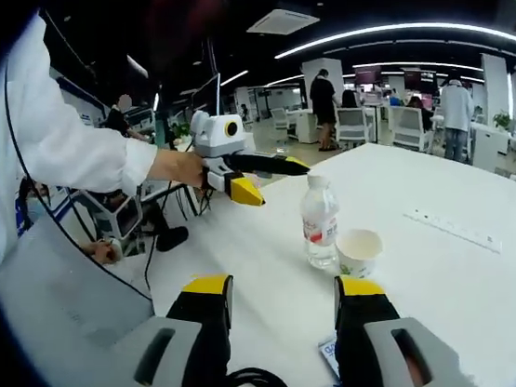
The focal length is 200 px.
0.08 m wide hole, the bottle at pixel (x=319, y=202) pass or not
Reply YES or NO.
YES.
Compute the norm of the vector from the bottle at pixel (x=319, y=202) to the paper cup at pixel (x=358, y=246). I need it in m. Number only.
0.089
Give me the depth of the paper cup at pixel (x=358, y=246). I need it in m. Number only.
0.267
